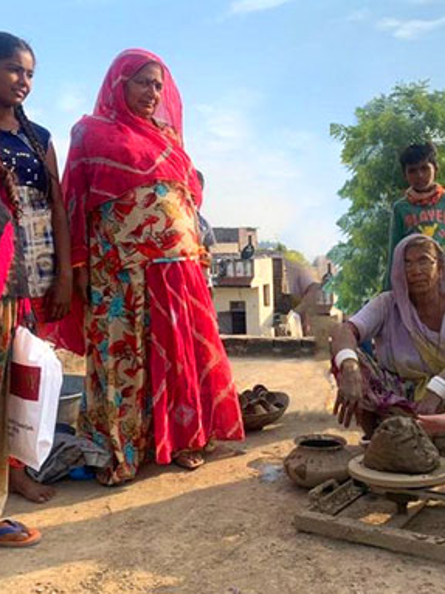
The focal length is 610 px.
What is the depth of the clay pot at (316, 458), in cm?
303.3
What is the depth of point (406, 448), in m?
2.46
